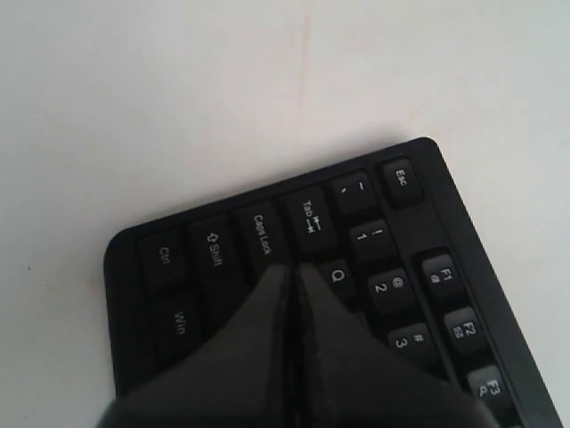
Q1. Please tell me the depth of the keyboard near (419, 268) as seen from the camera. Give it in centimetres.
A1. 16.0

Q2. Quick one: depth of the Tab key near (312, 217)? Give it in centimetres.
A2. 16.6

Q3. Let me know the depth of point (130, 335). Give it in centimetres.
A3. 16.1

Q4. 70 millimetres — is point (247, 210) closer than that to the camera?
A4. no

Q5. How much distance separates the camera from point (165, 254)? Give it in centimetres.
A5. 16.5

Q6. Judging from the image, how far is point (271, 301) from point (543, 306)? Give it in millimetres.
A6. 134

